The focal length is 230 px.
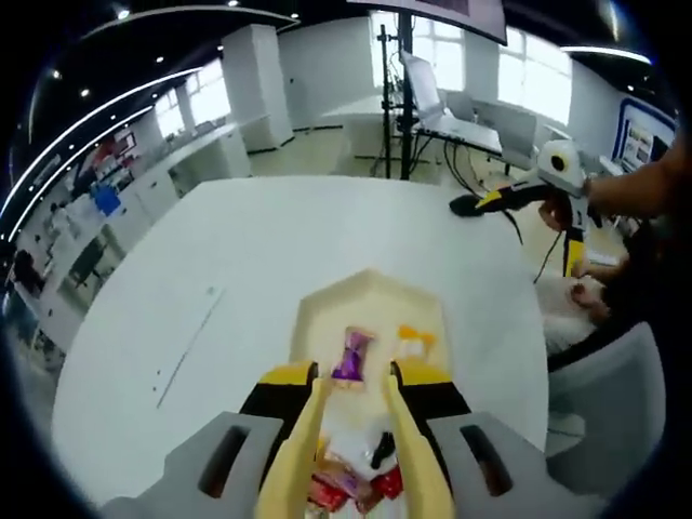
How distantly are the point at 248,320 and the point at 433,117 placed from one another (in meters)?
0.780

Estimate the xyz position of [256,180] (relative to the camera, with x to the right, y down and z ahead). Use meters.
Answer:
(-0.350, -0.304, 0.737)

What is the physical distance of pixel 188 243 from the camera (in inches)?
20.17

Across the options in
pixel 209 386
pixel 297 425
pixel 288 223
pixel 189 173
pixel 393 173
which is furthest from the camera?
pixel 189 173

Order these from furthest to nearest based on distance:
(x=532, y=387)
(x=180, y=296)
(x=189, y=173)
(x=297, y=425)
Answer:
(x=189, y=173), (x=180, y=296), (x=532, y=387), (x=297, y=425)

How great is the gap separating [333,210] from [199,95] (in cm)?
540.6

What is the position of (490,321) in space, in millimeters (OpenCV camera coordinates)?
(210, 88, 298)

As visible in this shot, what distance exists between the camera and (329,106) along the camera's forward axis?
3.665 metres

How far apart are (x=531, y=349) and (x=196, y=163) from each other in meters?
3.460

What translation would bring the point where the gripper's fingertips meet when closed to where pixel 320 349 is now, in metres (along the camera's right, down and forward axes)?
(-0.042, 0.066, 0.169)

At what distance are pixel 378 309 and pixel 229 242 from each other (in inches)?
15.29

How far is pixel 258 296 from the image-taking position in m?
0.371

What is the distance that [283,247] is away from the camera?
0.457m

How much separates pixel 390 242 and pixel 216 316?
355 millimetres

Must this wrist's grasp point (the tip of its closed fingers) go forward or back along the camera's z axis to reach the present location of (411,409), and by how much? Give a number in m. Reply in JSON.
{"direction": "back", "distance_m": 0.059}

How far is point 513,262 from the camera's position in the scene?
1.228ft

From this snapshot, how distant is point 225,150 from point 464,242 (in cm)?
281.9

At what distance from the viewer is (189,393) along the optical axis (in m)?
0.244

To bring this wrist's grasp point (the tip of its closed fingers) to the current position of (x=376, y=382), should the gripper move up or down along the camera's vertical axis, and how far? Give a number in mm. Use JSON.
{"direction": "down", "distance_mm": 96}

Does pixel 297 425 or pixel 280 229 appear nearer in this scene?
pixel 297 425

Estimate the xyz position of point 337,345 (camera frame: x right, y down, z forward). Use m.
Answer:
(-0.021, 0.110, 0.297)

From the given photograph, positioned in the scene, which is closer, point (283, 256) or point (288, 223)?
point (283, 256)

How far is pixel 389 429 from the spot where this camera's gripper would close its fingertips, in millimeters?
175

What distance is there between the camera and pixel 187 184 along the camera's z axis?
8.472 feet

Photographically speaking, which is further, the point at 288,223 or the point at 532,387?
the point at 288,223

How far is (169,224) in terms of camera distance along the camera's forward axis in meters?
0.621

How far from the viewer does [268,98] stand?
2.929 m
